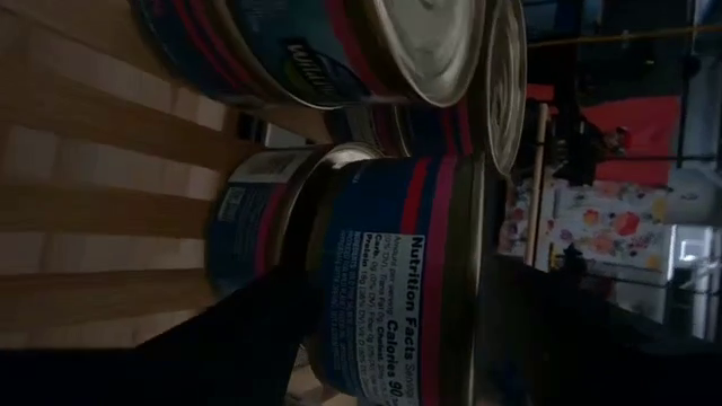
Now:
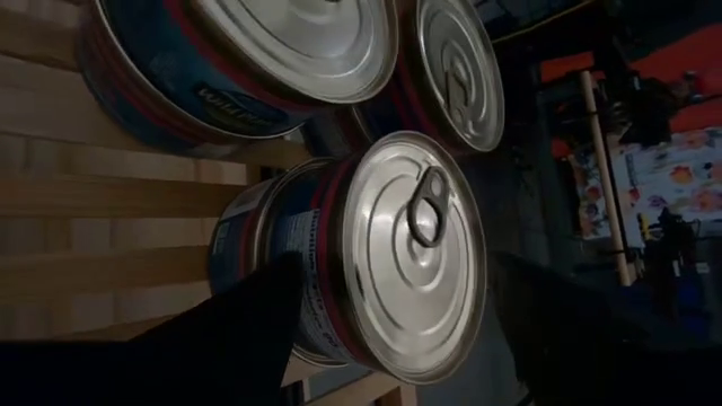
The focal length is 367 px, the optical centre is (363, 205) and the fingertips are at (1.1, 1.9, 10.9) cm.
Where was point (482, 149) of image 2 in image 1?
[499, 170]
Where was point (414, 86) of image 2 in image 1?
[467, 97]
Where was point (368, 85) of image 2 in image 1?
[447, 89]
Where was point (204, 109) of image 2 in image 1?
[281, 64]
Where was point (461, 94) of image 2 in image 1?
[496, 111]
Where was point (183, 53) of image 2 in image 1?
[302, 2]
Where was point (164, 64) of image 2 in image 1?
[263, 2]
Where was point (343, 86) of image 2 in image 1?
[432, 86]
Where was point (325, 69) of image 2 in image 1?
[424, 64]
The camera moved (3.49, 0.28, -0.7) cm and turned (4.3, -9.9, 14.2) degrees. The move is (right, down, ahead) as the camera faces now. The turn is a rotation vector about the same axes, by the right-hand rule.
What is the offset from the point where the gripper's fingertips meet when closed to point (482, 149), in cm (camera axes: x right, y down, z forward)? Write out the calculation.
Match in image 1: (499, 170)
Lens distortion: small
Without the rotation = (499, 170) rotated by (-4.3, 9.9, -14.2) degrees = (564, 153)
Disparity in x = 564 - 482 = 82 px
Pixels from centre = 564 - 363 = 201 px
Depth = (focal length × move right - pixels from centre × move ahead) / disparity = (367 × 3.49 - 201 × (-0.7)) / 82 = (1280.83 - (-140.7)) / 82 = 1421.53 / 82 = 17.3 cm
Right of the camera = (x - centre x) × depth / focal length = (482 - 363) × 17.3 / 367 = 5.6 cm
Down from the camera = (y - centre y) × depth / focal length = (149 - 205) × 17.3 / 367 = -2.6 cm
Offset = (right, down, depth) - fingertips = (5.6, -2.6, 17.3) - (1.1, 1.9, 10.9) = (4.5, -4.5, 6.4) cm
Between the fingers? no
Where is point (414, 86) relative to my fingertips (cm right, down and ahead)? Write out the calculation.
Match in image 1: (467, 97)
Lens distortion: small
Without the rotation = (467, 97) rotated by (-4.3, 9.9, -14.2) degrees = (508, 90)
Disparity in x = 508 - 414 = 94 px
Pixels from centre = 508 - 363 = 145 px
Depth = (focal length × move right - pixels from centre × move ahead) / disparity = (367 × 3.49 - 145 × (-0.7)) / 94 = (1280.83 - (-101.5)) / 94 = 1382.33 / 94 = 14.7 cm
Right of the camera = (x - centre x) × depth / focal length = (414 - 363) × 14.7 / 367 = 2.0 cm
Down from the camera = (y - centre y) × depth / focal length = (86 - 205) × 14.7 / 367 = -4.8 cm
Offset = (right, down, depth) - fingertips = (2.0, -4.8, 14.7) - (1.1, 1.9, 10.9) = (0.9, -6.7, 3.8) cm
Between the fingers? no
